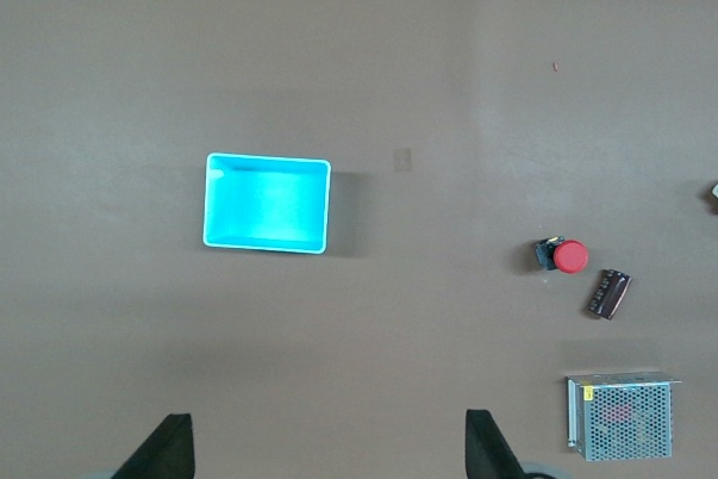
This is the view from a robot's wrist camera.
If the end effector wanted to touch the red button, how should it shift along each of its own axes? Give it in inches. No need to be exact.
10 inches to the right, 1 inch up and 15 inches forward, relative to the hand.
